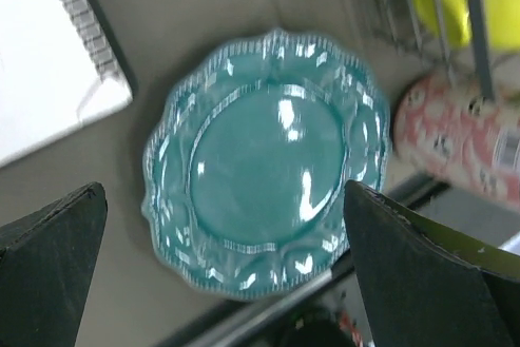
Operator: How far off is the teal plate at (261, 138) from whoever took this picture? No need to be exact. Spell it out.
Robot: twelve inches
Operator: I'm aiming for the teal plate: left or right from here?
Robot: right
